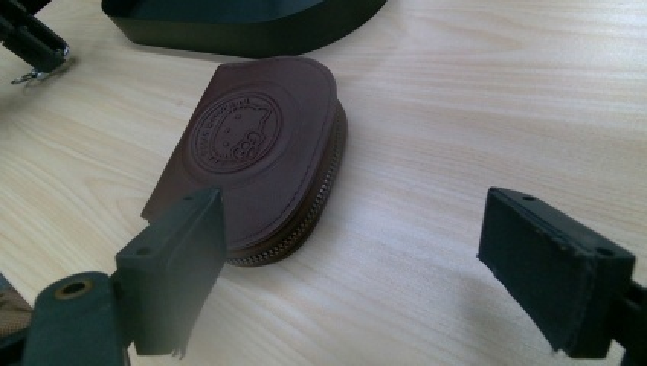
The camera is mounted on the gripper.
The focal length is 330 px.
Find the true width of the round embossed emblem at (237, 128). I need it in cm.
4.8
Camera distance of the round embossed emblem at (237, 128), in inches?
6.5
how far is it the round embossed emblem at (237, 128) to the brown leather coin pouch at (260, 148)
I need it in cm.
2.0
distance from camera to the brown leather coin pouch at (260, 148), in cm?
15.6
